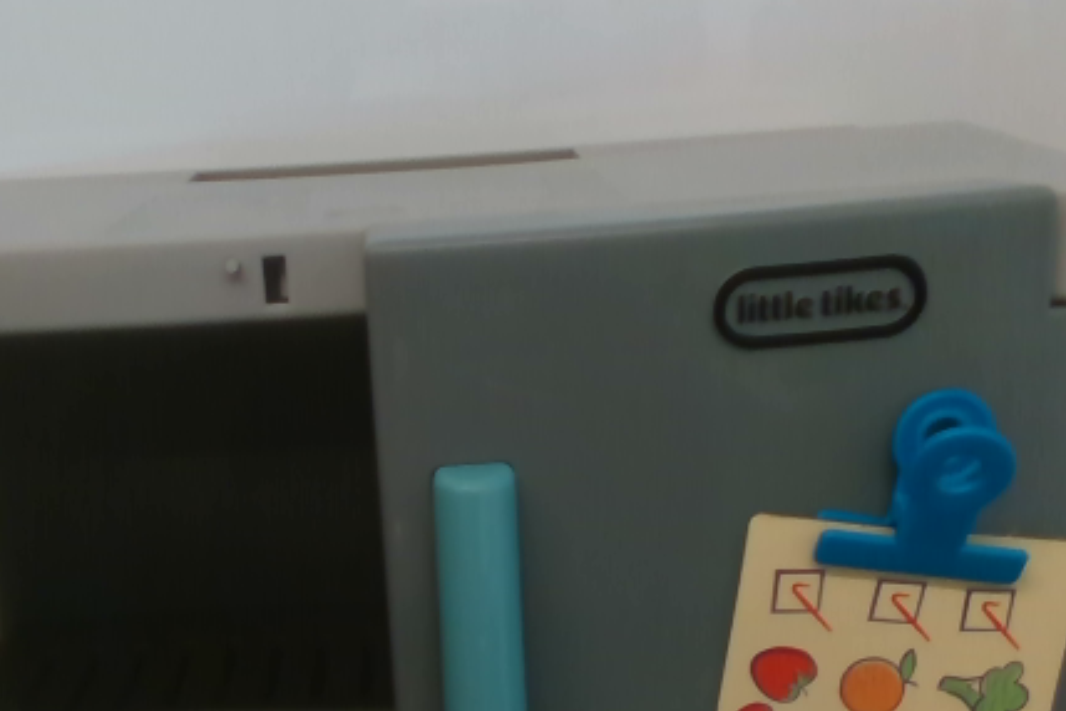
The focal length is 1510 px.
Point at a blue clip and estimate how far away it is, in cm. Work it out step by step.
Position in the image: (950, 448)
Opposite edges: (919, 573), (940, 390)
Size in the image = √((940 − 919)² + (573 − 390)²) = 184 px
Physical size ≈ 3.9 cm
Distance from the camera = focal length × physical size / size in the image = 1510 × 3.9 / 184 = 32.0 cm
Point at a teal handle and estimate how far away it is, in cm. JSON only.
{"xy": [475, 495], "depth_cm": 31.7}
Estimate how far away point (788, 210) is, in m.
0.313
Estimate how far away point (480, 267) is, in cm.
31.5
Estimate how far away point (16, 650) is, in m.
0.570
